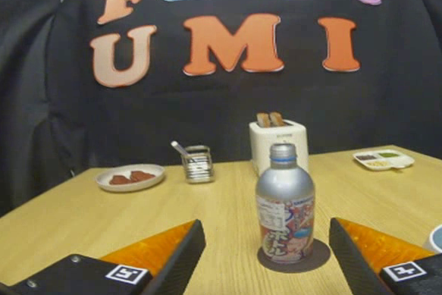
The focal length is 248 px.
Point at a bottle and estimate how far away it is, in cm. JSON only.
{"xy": [285, 206], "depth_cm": 22.5}
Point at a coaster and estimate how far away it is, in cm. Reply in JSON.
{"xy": [323, 254], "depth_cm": 26.0}
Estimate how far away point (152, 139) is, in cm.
76.1
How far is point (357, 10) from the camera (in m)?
0.701
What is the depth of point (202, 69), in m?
0.725
